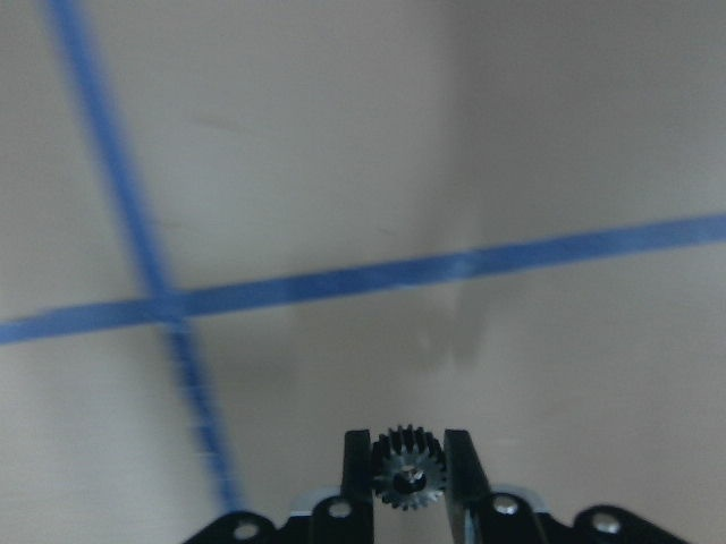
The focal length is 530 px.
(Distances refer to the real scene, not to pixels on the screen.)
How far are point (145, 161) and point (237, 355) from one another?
7.6cm

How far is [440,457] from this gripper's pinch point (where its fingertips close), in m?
0.024

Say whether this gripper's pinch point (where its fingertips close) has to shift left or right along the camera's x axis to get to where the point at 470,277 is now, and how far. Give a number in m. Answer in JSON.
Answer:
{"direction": "right", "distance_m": 0.026}

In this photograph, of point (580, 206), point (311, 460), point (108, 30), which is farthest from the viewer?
point (311, 460)

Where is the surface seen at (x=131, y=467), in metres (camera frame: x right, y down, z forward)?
(-0.094, 0.077, 0.210)

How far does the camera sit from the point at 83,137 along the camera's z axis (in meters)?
0.172

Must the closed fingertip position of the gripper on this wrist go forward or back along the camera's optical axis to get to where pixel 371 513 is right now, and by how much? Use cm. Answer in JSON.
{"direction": "back", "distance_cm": 4.9}

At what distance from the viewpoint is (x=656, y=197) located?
0.623ft

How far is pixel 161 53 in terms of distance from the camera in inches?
6.55

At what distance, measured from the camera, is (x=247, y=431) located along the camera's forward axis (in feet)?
0.682

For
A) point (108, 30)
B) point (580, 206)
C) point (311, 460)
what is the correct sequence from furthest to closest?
point (311, 460) > point (580, 206) > point (108, 30)

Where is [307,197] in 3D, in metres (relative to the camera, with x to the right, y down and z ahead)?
(-0.020, -0.027, 0.182)

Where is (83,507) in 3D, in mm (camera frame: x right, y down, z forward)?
(-115, 95, 214)

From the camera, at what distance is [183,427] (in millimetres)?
206

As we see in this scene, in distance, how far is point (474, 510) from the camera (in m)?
0.110

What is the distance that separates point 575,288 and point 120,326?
0.555 feet

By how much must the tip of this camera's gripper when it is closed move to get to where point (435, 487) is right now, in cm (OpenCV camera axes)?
(0.4, -0.7, -3.7)

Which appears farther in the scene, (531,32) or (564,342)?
(564,342)

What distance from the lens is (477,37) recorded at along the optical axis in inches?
6.72

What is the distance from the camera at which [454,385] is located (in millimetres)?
207

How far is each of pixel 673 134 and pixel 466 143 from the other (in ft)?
0.240

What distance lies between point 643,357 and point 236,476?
0.558 feet

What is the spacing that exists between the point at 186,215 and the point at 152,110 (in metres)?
0.036

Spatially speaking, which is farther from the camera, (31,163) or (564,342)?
(564,342)

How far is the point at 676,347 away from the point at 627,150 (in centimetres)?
8.3

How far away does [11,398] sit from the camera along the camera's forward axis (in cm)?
19.8
